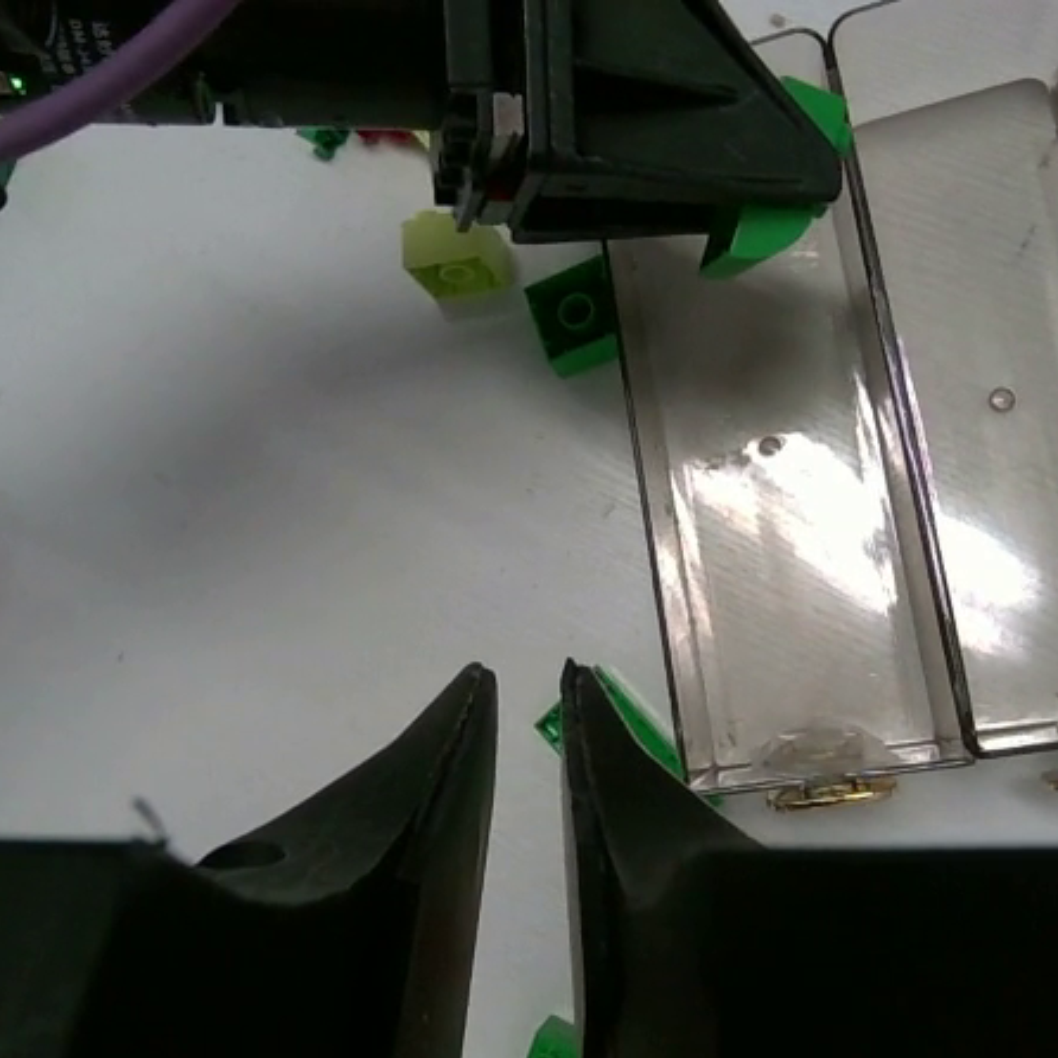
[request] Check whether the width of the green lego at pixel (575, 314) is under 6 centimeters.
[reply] yes
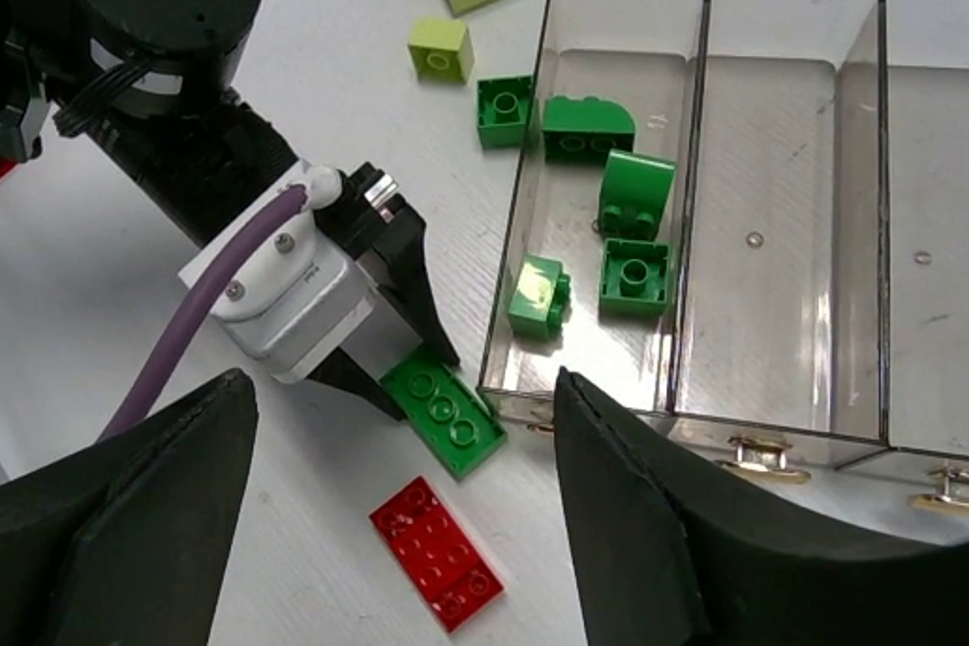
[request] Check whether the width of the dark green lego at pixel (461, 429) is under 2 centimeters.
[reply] no
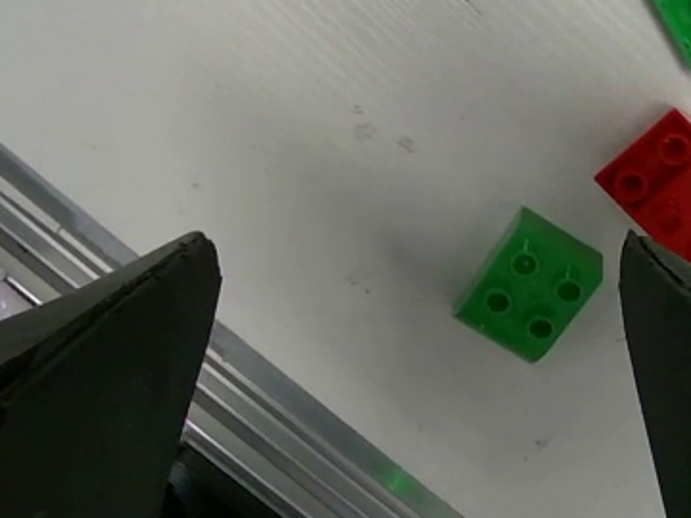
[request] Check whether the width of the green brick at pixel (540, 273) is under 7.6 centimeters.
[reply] yes
